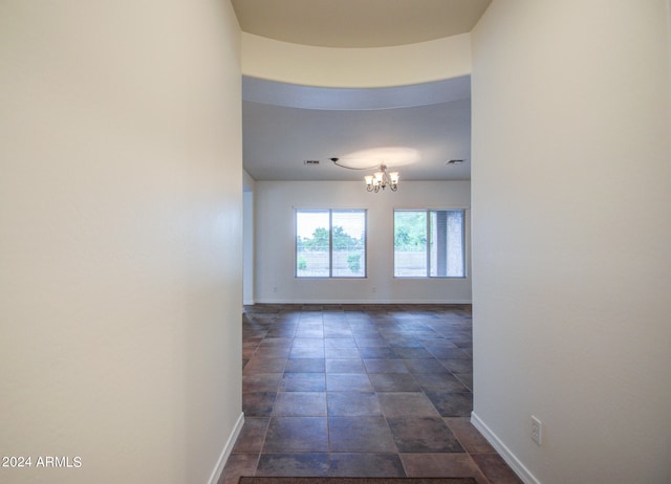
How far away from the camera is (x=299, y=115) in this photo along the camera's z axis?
129 inches

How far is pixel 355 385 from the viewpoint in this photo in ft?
9.03

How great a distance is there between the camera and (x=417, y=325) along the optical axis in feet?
16.3

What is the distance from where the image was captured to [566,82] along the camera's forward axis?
51.0 inches

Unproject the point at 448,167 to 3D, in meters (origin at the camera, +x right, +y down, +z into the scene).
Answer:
(2.17, -1.44, 5.54)

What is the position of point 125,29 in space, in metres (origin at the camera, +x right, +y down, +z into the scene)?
(-0.60, -0.61, 0.82)

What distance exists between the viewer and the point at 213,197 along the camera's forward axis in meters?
1.56

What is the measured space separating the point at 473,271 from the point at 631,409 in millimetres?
1182

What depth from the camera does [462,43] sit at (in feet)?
7.01

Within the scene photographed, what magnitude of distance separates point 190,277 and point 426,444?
1.84m

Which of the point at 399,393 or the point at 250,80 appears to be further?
the point at 399,393

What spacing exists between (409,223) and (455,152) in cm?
234

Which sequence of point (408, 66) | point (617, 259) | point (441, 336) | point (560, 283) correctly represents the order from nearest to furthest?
point (617, 259)
point (560, 283)
point (408, 66)
point (441, 336)

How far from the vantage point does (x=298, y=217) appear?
6.69 metres

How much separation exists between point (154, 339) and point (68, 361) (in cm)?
33

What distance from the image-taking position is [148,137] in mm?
940

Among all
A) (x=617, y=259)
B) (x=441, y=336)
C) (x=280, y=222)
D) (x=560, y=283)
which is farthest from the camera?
(x=280, y=222)

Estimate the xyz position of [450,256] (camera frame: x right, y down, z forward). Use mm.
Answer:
(2708, 334, 6805)

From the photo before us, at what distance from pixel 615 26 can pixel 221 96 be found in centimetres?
180

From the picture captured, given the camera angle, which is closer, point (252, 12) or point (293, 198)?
point (252, 12)

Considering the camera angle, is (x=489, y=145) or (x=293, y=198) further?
(x=293, y=198)

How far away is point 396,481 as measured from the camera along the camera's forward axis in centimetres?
160

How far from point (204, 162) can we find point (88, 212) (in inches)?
31.3
